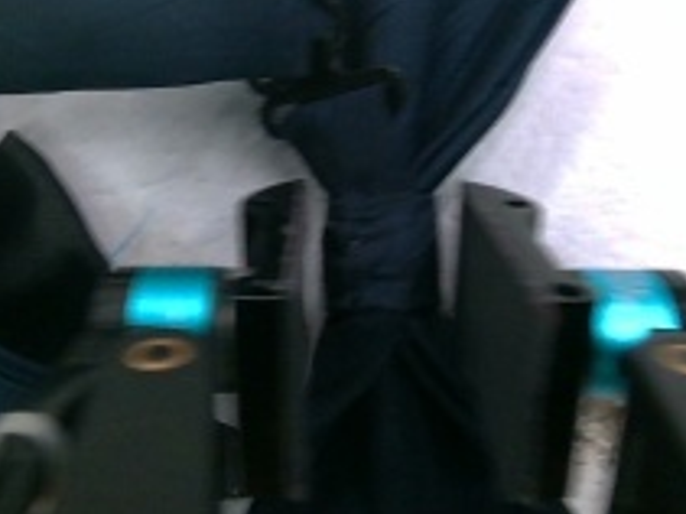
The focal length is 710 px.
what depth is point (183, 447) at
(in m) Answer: 0.057 m
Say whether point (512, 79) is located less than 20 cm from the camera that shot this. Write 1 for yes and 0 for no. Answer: 1
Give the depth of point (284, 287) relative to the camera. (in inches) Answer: 2.8 in
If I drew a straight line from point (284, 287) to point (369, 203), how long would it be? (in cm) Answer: 2.3 cm
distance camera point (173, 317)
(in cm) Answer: 7.3 cm
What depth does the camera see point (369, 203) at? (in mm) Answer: 91 mm
